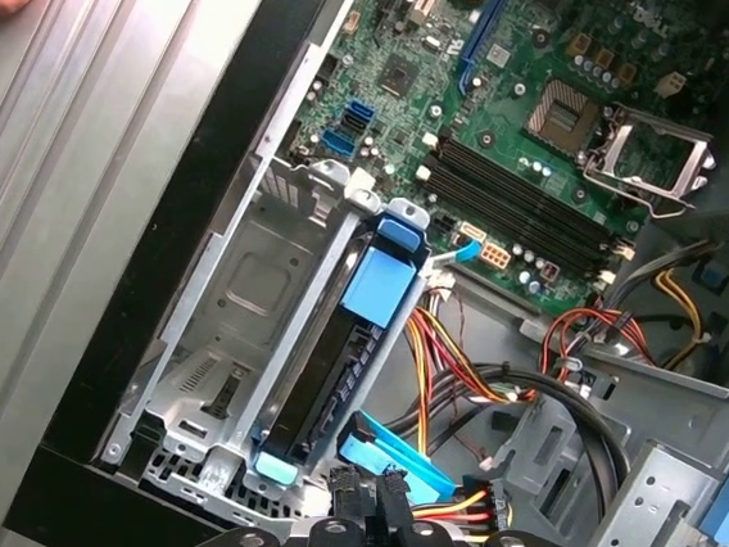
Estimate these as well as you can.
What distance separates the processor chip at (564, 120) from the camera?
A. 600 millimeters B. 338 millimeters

B

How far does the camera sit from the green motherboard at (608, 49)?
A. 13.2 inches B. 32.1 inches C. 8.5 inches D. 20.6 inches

A

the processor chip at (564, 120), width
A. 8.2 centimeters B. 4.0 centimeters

B

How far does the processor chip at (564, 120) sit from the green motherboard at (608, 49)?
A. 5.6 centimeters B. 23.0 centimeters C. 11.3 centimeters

A

